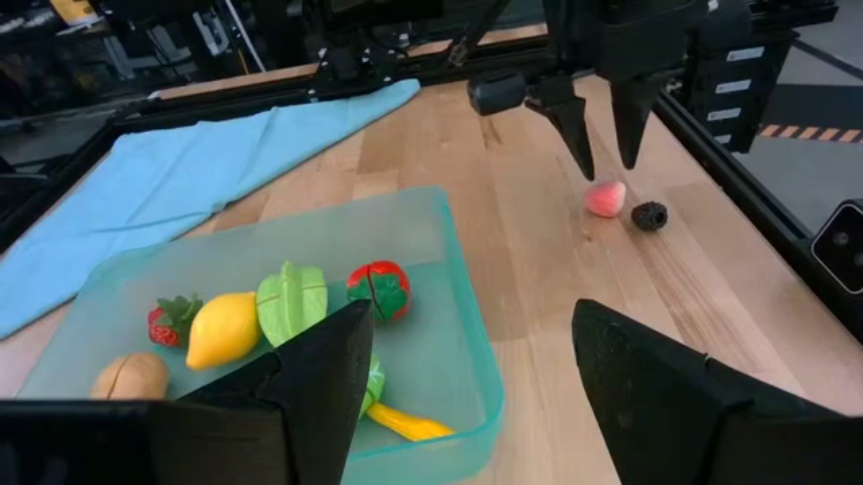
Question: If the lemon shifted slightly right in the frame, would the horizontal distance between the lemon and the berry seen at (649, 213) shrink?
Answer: yes

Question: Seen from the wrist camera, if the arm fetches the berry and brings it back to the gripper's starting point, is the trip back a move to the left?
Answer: yes

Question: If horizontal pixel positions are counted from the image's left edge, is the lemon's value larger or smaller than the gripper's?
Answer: smaller

